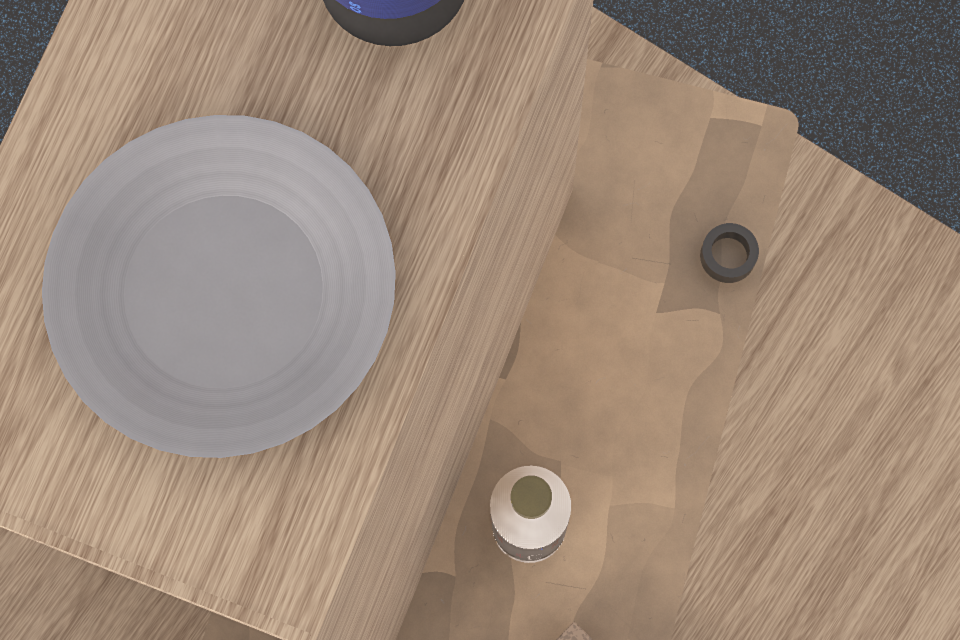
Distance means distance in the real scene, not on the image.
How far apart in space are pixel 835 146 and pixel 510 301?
993mm

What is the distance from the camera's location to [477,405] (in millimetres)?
1361

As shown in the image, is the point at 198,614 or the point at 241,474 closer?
the point at 241,474

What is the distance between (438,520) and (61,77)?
533mm

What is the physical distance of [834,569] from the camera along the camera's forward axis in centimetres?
142.2

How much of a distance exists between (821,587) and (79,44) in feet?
2.469

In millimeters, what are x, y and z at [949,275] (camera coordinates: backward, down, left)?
(-1477, -38, -397)

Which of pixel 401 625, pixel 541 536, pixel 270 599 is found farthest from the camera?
pixel 401 625

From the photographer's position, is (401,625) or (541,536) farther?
(401,625)

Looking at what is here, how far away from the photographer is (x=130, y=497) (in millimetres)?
950

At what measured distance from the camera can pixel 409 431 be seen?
39.26 inches

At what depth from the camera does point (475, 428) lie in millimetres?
1420

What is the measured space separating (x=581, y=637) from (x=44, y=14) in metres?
1.273

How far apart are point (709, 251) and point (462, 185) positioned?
51.9cm

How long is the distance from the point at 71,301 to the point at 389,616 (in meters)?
0.429

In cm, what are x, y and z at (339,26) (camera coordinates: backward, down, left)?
(-101.2, -17.0, 8.1)

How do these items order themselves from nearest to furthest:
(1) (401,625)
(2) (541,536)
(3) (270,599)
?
(3) (270,599), (2) (541,536), (1) (401,625)

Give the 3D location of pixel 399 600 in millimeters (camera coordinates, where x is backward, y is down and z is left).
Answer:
(-1318, 212, 61)

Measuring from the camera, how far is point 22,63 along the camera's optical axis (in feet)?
7.334

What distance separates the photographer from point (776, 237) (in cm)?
148.7

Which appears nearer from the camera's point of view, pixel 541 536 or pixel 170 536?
pixel 170 536

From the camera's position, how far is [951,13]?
2.227m

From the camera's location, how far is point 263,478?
0.951 meters
